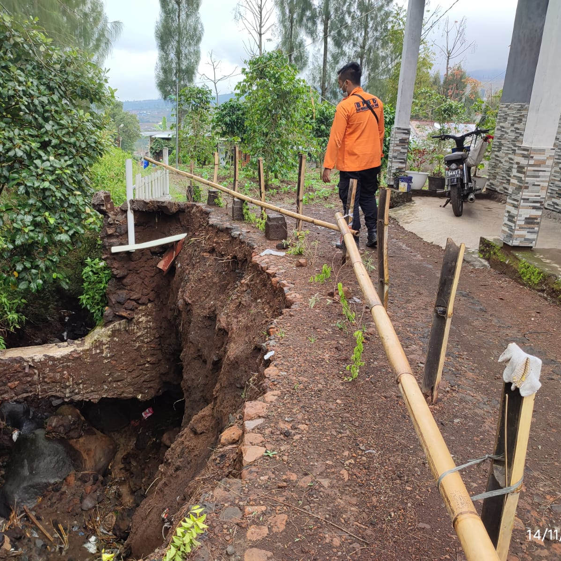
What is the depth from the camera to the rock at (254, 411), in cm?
293.8
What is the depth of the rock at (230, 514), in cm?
221.5
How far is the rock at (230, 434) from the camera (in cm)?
300.4
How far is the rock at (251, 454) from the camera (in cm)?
258.2
